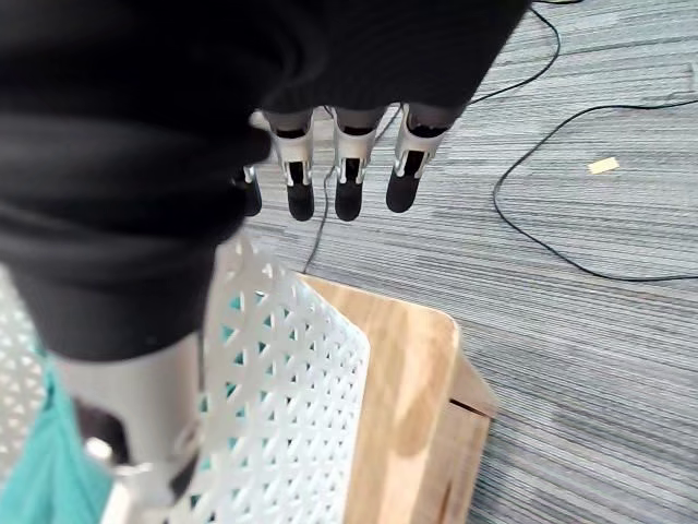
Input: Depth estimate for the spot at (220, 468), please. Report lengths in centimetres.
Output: 12.9 cm.
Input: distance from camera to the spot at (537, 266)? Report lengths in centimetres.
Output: Maybe 69.9 cm.
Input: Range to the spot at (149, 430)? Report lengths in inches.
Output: 2.8 in or so.
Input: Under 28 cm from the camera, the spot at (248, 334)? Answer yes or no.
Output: Yes.
